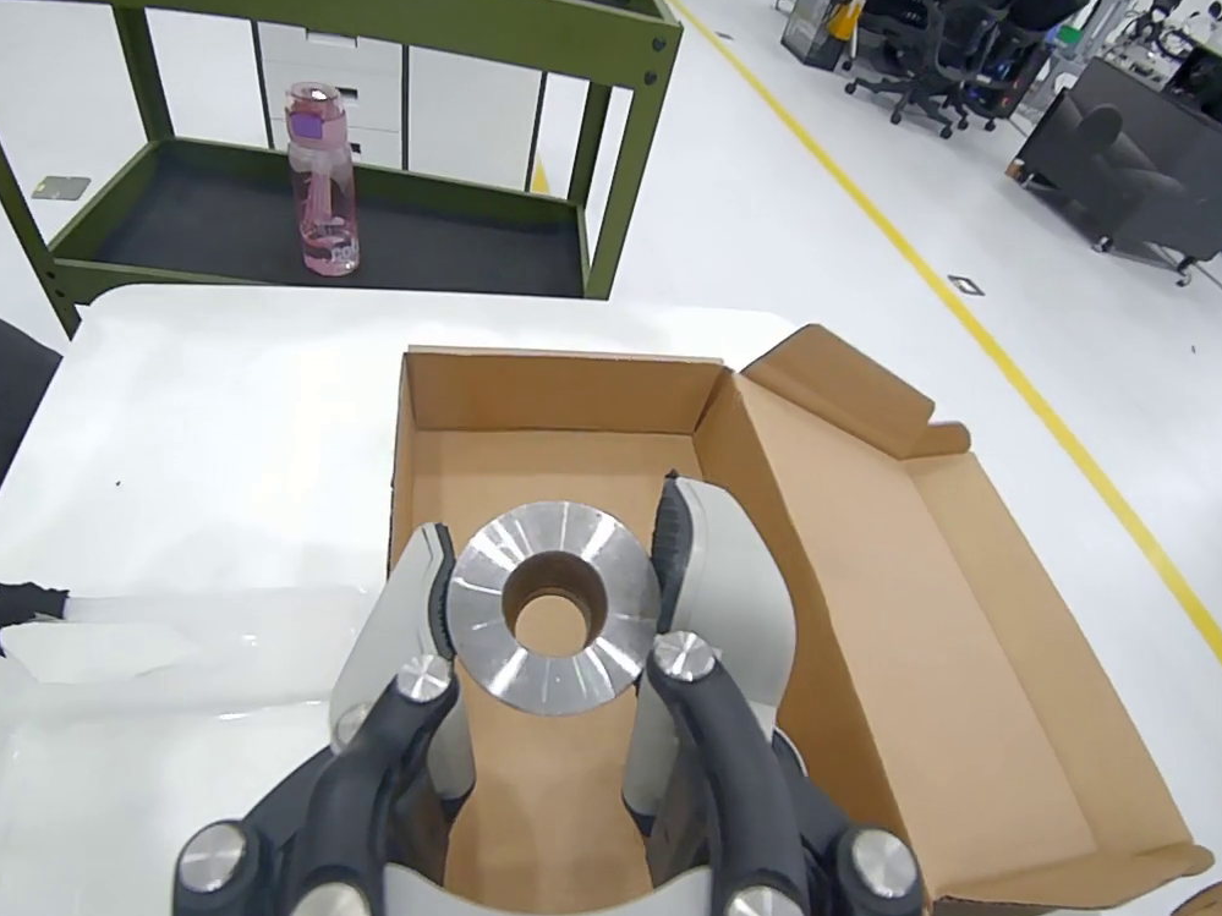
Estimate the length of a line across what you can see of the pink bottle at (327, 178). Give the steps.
Actual span: about 7.6 cm
Edge pixels: (292, 184), (354, 175)
Span in pixels = sqrt((354 - 292)^2 + (184 - 175)^2) = 63 px
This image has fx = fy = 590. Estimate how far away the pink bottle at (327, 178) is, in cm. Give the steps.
Distance = focal length * actual span / span in pixels = 590 * 7.6 / 63 = 71.2 cm
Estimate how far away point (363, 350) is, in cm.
45.0
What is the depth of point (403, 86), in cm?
156.5
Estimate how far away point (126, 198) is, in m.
0.78
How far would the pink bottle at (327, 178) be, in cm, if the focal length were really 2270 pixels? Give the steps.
Distance = focal length * actual span / span in pixels = 2270 * 7.6 / 63 = 273.8 cm
